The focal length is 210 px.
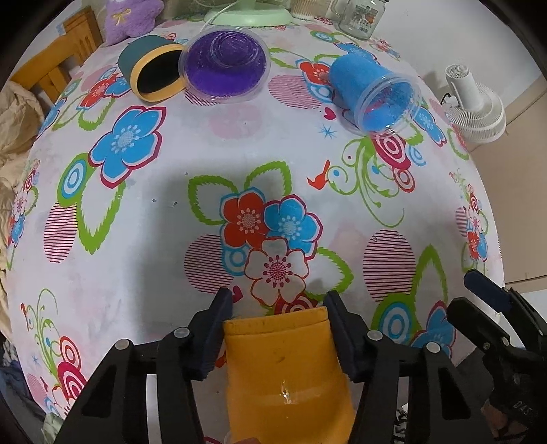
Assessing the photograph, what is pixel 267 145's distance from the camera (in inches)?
6.21

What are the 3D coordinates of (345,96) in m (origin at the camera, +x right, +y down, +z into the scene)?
(0.068, -0.138, 0.161)

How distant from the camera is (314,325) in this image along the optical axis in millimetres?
91

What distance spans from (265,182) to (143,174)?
0.324 feet

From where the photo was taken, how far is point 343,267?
0.144 meters

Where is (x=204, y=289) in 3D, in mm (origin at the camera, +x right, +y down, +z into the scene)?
(-45, 33, 127)

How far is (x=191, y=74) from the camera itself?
13.7cm

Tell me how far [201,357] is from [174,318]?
6.5cm

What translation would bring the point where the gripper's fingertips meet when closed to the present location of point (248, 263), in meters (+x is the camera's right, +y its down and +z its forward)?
(-0.018, -0.019, 0.005)

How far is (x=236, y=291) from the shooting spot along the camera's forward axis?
130 mm

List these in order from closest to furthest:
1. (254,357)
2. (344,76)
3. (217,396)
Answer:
1. (254,357)
2. (217,396)
3. (344,76)

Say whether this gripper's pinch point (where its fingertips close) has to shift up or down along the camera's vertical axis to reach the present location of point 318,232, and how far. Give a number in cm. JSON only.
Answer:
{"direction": "up", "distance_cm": 3.9}

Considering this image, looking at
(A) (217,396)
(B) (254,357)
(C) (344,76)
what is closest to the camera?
(B) (254,357)

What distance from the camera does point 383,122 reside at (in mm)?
181

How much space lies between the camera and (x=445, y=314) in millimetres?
149

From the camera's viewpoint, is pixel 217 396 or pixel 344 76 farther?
pixel 344 76

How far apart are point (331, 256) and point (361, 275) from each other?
1.12 inches

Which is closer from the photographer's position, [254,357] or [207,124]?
[254,357]

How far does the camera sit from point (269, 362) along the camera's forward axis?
0.083 m

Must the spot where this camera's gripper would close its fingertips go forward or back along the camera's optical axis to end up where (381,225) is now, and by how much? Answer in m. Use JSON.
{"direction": "forward", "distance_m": 0.026}

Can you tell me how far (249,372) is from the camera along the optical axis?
0.083 metres

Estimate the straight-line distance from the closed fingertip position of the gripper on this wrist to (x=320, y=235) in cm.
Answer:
5.1

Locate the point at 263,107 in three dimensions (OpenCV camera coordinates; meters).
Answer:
(-0.012, -0.122, 0.167)

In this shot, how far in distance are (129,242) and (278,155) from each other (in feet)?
0.430

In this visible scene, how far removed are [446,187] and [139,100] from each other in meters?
0.364

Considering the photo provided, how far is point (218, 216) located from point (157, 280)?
0.061 meters
